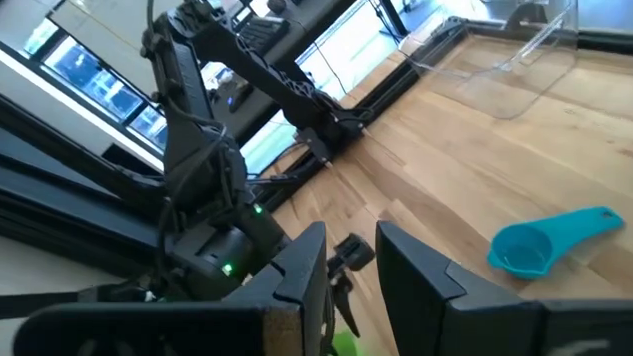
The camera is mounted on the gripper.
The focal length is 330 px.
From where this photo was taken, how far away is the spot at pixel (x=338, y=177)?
67.7 cm or so.

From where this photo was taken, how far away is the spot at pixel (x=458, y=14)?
71.0 cm or so.

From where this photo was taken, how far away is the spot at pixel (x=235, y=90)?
120.9 cm or so.

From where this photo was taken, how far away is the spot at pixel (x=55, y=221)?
254.3 cm or so.

